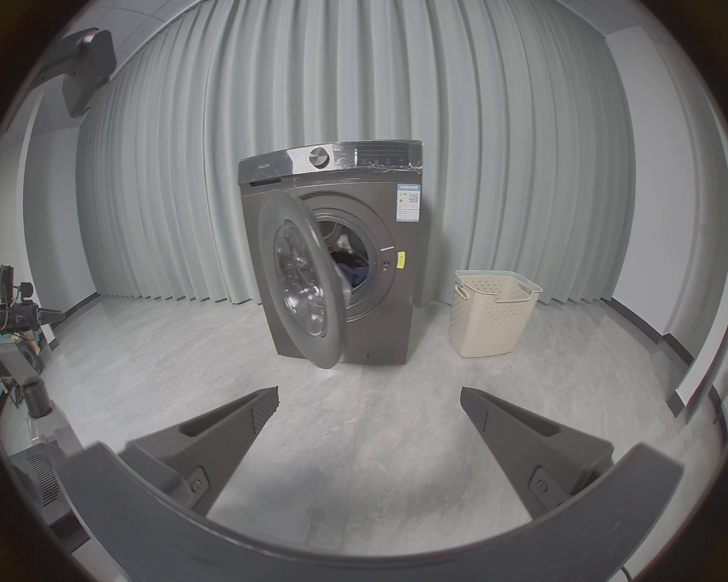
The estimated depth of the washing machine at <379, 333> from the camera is 74.9 cm.
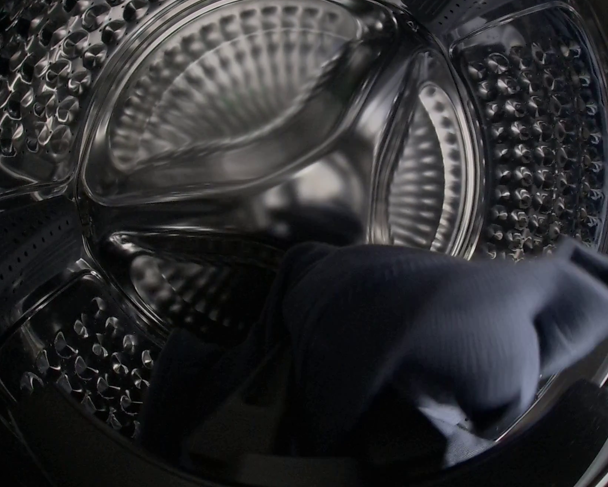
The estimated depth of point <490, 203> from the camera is 19.4 cm.
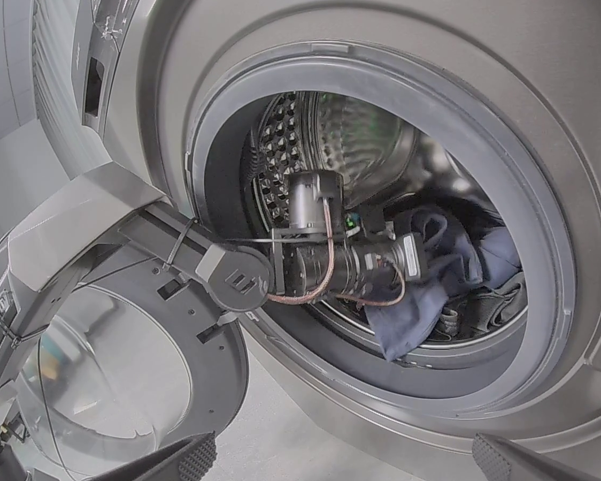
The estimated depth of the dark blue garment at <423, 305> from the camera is 27.6 cm.
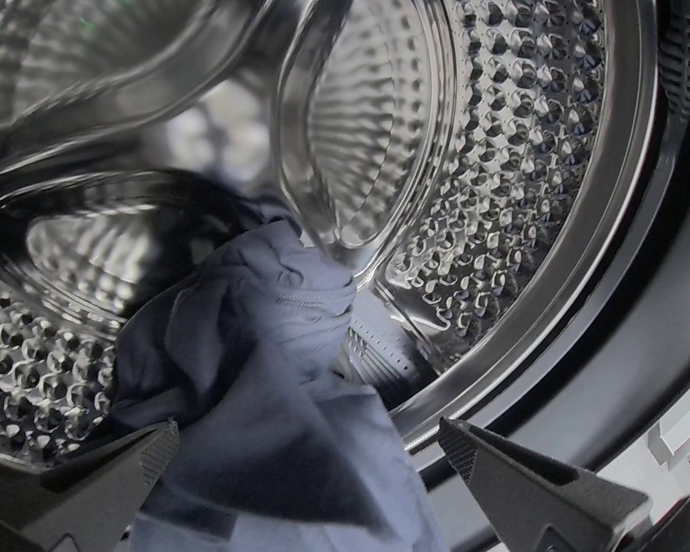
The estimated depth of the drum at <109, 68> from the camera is 11.8 cm.
